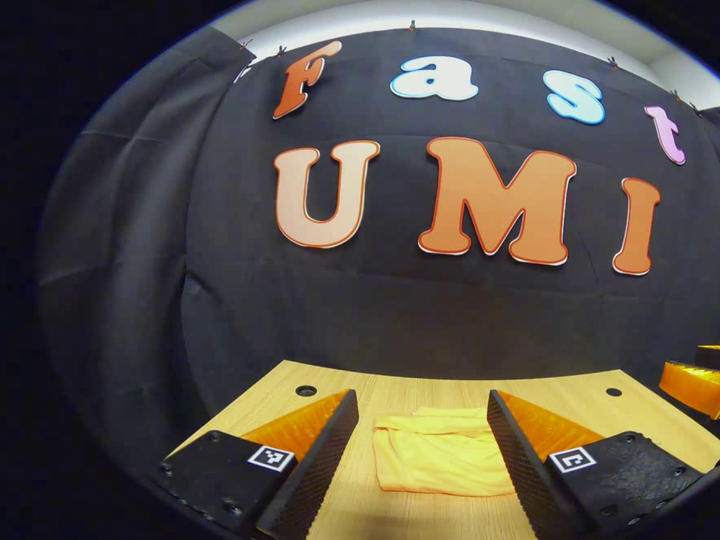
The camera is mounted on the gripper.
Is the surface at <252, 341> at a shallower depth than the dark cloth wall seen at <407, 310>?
nope

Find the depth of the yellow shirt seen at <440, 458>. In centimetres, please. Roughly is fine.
approx. 35 cm

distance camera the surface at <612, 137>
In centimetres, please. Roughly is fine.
approx. 38 cm

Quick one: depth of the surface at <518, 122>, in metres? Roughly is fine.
approx. 0.47 m

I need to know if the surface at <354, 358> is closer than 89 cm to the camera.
yep

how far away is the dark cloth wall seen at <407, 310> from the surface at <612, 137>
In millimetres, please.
approx. 862 mm

